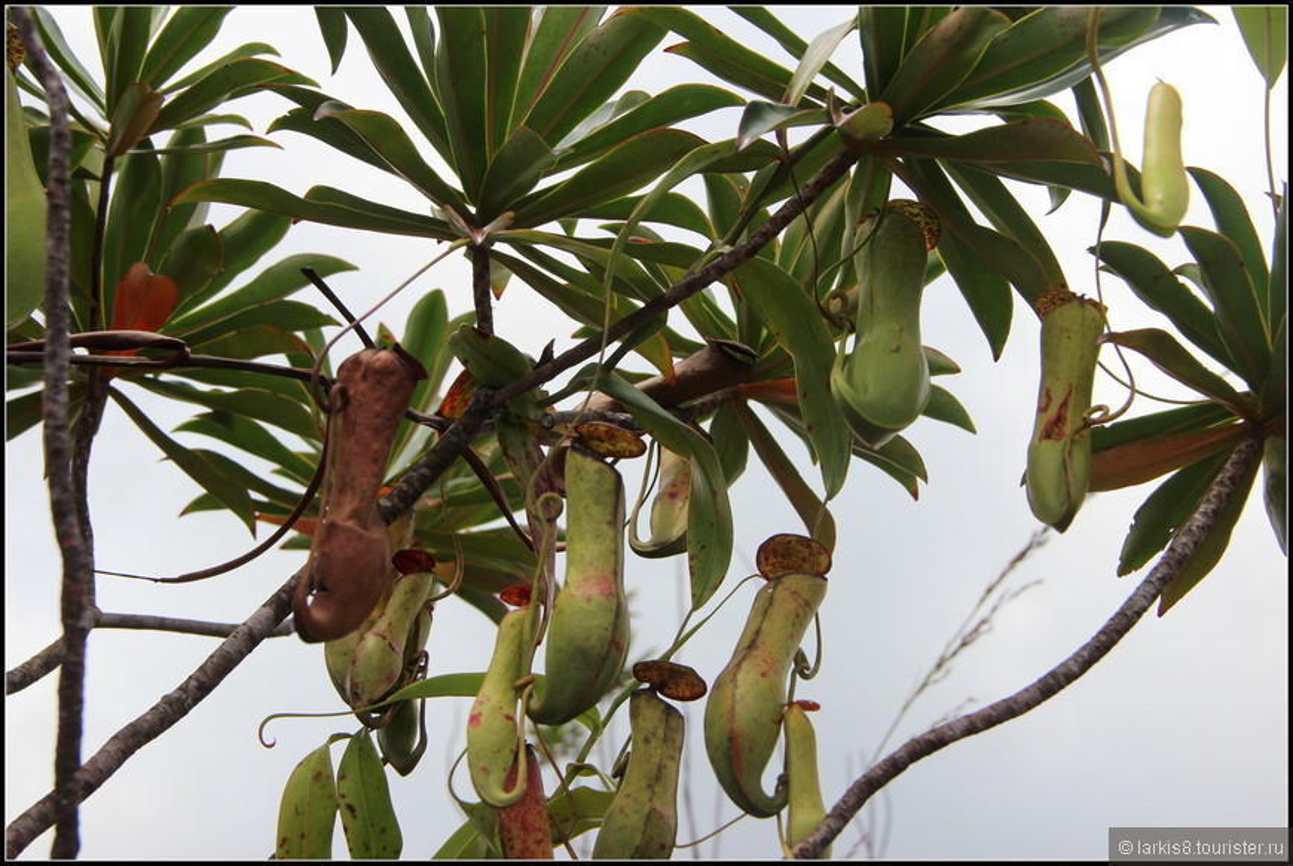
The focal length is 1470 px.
Which is nearer to us in this shot, the elongated leaf near (318, 208) or the twig near (1055, 673)? twig
